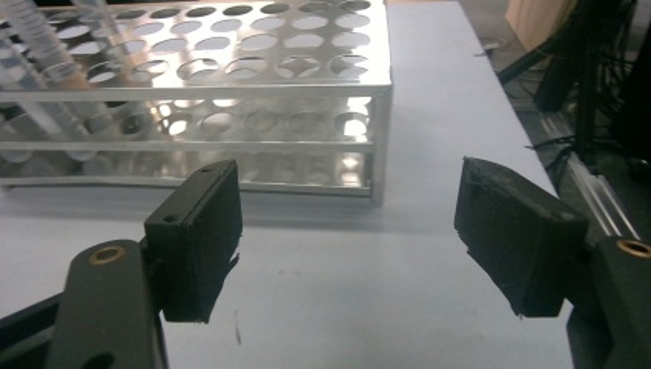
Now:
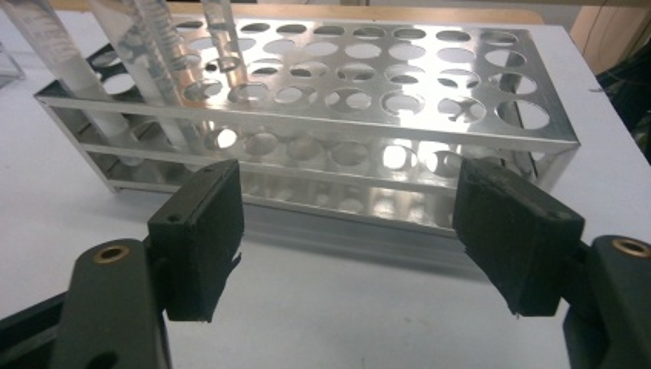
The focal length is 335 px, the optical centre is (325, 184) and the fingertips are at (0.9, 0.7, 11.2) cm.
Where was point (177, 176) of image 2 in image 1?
[82, 165]
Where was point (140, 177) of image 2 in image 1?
[30, 172]
